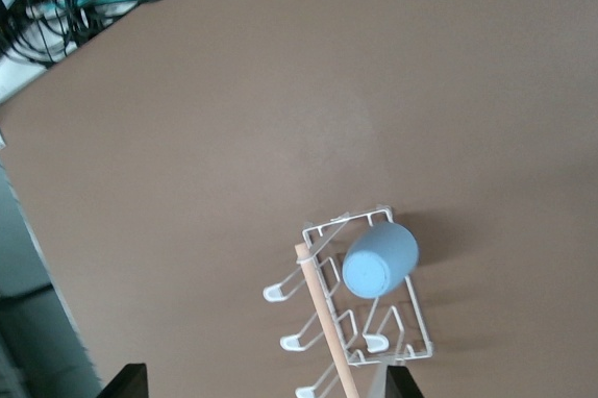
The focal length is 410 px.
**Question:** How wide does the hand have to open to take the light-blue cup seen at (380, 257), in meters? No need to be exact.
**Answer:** 0.07 m

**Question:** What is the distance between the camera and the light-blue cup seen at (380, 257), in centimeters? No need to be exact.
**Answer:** 41 cm

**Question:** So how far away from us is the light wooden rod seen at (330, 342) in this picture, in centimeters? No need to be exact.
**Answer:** 45 cm

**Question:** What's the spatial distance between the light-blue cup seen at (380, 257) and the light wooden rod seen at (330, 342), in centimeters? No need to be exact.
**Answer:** 11 cm

